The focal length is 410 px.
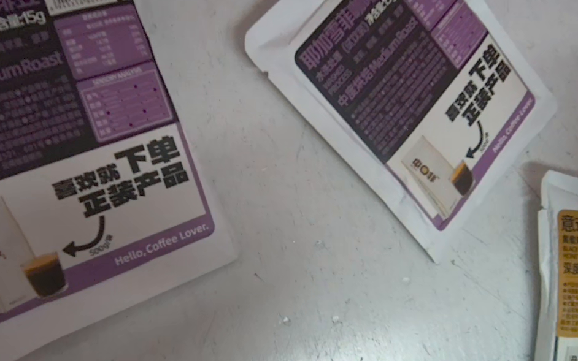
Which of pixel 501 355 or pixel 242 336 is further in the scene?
pixel 501 355

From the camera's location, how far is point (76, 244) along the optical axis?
0.441ft

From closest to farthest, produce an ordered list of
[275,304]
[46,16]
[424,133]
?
1. [46,16]
2. [275,304]
3. [424,133]

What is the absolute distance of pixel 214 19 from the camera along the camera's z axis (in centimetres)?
16.8

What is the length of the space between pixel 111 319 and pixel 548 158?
212 mm

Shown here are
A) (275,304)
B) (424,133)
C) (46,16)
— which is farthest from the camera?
(424,133)

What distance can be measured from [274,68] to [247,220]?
0.057 meters

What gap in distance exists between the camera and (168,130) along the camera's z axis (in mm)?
145

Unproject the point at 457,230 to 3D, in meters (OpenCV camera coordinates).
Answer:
(0.077, 0.022, 0.190)

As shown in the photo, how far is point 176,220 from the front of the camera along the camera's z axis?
0.479 ft

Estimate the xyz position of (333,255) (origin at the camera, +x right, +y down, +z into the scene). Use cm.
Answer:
(1.8, 3.0, 17.1)

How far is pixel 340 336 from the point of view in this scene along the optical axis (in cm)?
16.8

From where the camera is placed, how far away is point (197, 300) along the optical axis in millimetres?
153

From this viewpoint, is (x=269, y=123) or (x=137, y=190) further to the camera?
(x=269, y=123)

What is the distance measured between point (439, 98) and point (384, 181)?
0.137 feet

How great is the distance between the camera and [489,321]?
191 mm

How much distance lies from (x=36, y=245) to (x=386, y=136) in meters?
0.136

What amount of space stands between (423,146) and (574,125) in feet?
0.313

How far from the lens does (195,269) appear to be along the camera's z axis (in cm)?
15.0

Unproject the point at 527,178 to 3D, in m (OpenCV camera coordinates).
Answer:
(0.116, 0.000, 0.206)

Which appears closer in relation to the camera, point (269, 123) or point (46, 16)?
point (46, 16)

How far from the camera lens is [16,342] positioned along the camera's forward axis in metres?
0.129

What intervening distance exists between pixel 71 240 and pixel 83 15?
0.070m
